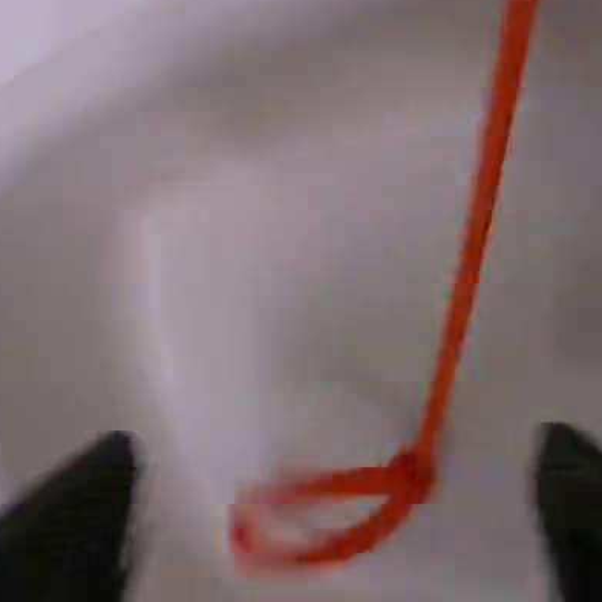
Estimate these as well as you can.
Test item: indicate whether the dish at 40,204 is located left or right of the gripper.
left
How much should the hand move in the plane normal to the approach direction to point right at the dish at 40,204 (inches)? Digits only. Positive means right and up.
-2.4, 1.0
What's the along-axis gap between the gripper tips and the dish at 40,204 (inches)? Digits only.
1.7
